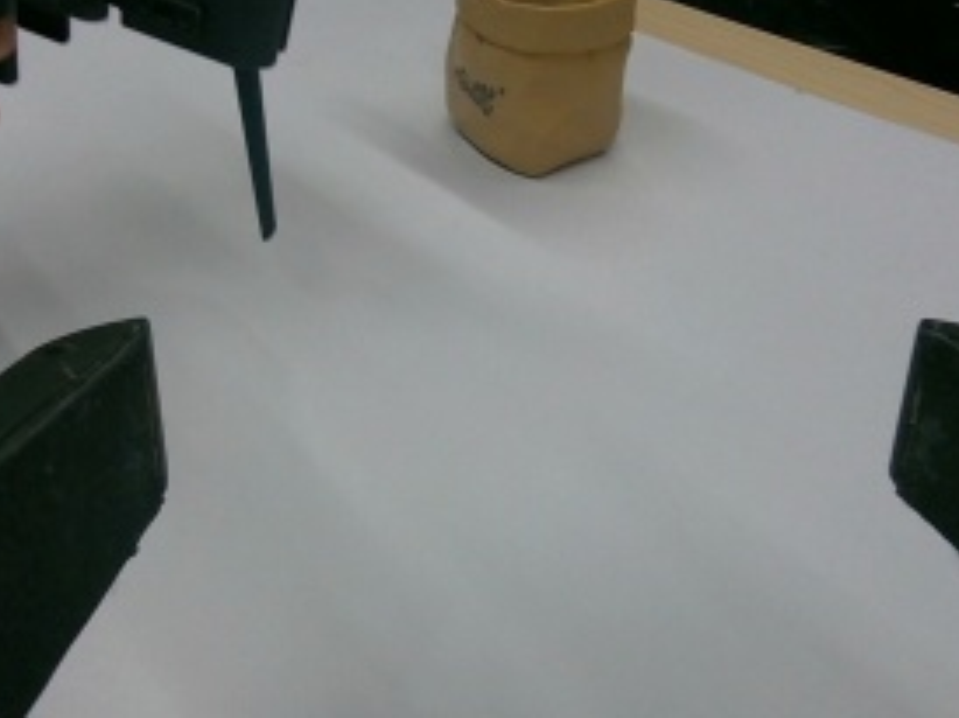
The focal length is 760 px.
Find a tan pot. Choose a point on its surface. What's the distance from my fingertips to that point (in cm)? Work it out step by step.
Where the fingertips would meet: at (520, 355), depth: about 11.2 cm
Tan pot: at (540, 26), depth: about 28.7 cm
Forward = object depth - fingertip depth = 28.7 - 11.2 = 17.5 cm
Right of the fingertips: about 2.2 cm
Down from the fingertips: about -11.1 cm
Straight-line distance = sqrt(forward^2 + right^2 + down^2) = sqrt(17.5^2 + 2.2^2 + (-11.1)^2) = 20.8 cm
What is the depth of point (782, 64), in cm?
45.7
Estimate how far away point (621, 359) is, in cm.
25.1
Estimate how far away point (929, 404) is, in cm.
8.3
